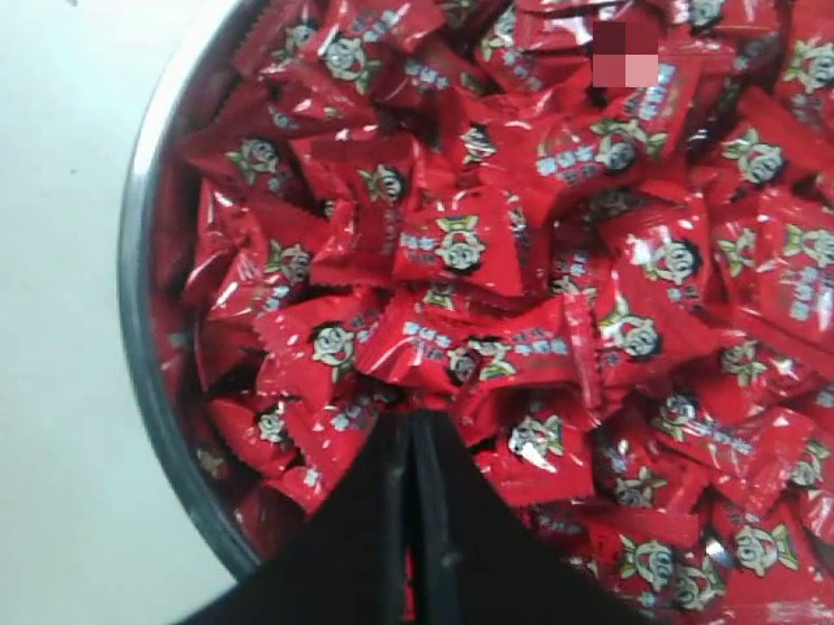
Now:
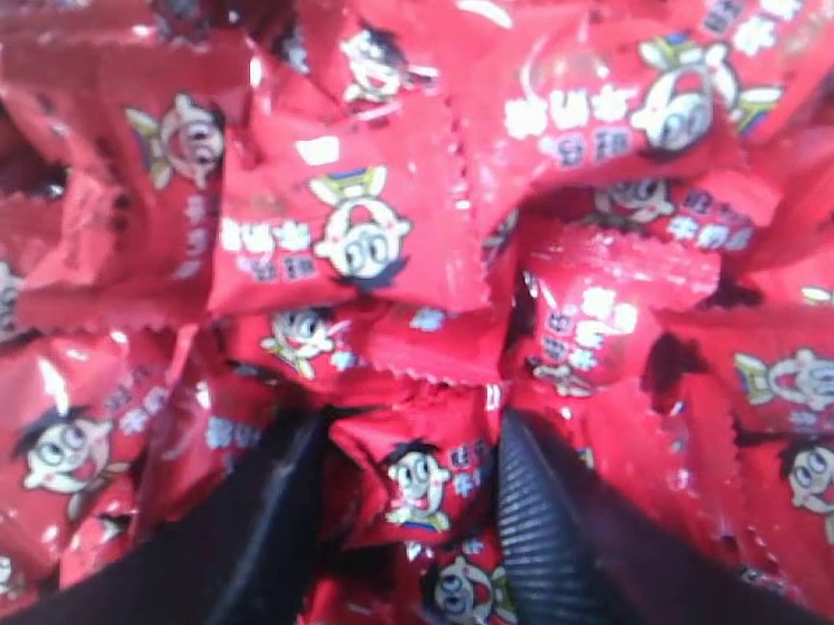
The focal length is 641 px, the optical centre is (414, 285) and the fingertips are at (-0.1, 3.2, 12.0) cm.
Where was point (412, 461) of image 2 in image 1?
[486, 344]
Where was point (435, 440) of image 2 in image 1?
[500, 335]
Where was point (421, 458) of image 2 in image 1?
[491, 344]
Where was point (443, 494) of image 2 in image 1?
[507, 354]
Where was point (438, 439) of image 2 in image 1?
[502, 334]
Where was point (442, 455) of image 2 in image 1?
[505, 340]
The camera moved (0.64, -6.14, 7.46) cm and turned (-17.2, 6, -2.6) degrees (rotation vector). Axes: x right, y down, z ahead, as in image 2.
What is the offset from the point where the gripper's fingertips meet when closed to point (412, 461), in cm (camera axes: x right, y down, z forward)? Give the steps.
Same point in image 1: (486, 344)
Lens distortion: small
With the camera's turn undone = (486, 344) rotated by (17.2, -6, 2.6) degrees = (420, 151)
Parallax in y = 151 − 461 = -310 px
Pixels from centre = 151 − 285 = -134 px
Depth = (focal length × move down − pixels from centre × move ahead) ÷ parallax = (641 × (-6.14) − (-134) × 7.46) ÷ (-310) = (-3935.74 − (-999.64)) ÷ (-310) = -2936.1 ÷ (-310) = 9.5 cm
Right of the camera = (x − centre x) × depth ÷ focal length = (412 − 414) × 9.5 ÷ 641 = 0.0 cm
Down from the camera = (y − centre y) × depth ÷ focal length = (461 − 285) × 9.5 ÷ 641 = 2.6 cm
From the fingertips = (right, down, depth) − fingertips = (0.0, 2.6, 9.5) − (-0.1, 3.2, 12.0) = (0.1, -0.6, -2.5) cm
Between the fingers? maybe
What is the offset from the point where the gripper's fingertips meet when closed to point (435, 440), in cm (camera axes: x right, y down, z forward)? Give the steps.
Same point in image 1: (500, 335)
Lens distortion: small
With the camera's turn undone = (500, 335) rotated by (17.2, -6, 2.6) degrees = (435, 143)
Parallax in y = 143 − 440 = -297 px
Pixels from centre = 143 − 285 = -142 px
Depth = (focal length × move down − pixels from centre × move ahead) ÷ parallax = (641 × (-6.14) − (-142) × 7.46) ÷ (-297) = (-3935.74 − (-1059.32)) ÷ (-297) = -2876.42 ÷ (-297) = 9.7 cm
Right of the camera = (x − centre x) × depth ÷ focal length = (435 − 414) × 9.7 ÷ 641 = 0.3 cm
Down from the camera = (y − centre y) × depth ÷ focal length = (440 − 285) × 9.7 ÷ 641 = 2.3 cm
From the fingertips = (right, down, depth) − fingertips = (0.3, 2.3, 9.7) − (-0.1, 3.2, 12.0) = (0.4, -0.9, -2.3) cm
Between the fingers? maybe
